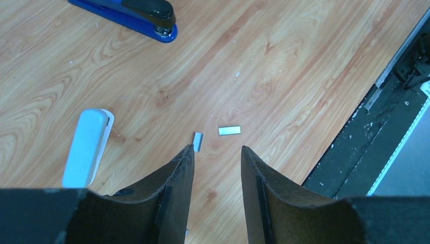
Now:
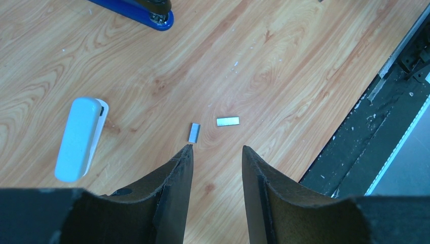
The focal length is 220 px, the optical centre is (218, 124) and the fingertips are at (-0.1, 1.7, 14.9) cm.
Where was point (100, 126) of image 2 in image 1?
[106, 136]
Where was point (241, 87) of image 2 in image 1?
[242, 97]
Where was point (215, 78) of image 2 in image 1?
[217, 88]
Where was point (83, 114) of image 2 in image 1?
[91, 125]
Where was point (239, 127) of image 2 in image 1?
[241, 135]
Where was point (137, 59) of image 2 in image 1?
[141, 70]
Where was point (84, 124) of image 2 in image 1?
[91, 135]
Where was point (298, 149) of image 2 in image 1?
[298, 157]
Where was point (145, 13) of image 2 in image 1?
[149, 26]
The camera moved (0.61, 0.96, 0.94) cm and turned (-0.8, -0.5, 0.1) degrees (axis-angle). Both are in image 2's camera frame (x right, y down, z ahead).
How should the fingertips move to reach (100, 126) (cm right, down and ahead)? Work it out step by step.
Same point in image 1: (106, 136)
Lens distortion: small
Without the rotation = (106, 136) rotated by (0.8, 0.5, -0.1) degrees = (108, 133)
Shift in x = 108 - 100 = 8 px, too small to triangulate
Depth by eye ~ 29.5 cm
Right of the camera ~ -16.0 cm
Down from the camera ~ 0.4 cm
From the fingertips = (right, down, depth) - fingertips = (-16.0, 0.4, 29.5) - (-0.1, 1.7, 14.9) = (-15.9, -1.3, 14.6) cm
Is that point where the fingertips would close? no
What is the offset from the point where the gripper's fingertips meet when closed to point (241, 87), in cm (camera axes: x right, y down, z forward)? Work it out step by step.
Same point in image 1: (242, 97)
Lens distortion: small
Without the rotation = (242, 97) rotated by (0.8, 0.5, -0.1) degrees = (244, 94)
Shift in y = 94 - 87 = 7 px, too small to triangulate
Depth by eye ~ 35.1 cm
Right of the camera ~ 3.5 cm
Down from the camera ~ -5.9 cm
From the fingertips = (right, down, depth) - fingertips = (3.5, -5.9, 35.1) - (-0.1, 1.7, 14.9) = (3.6, -7.6, 20.2) cm
Is that point where the fingertips would close? no
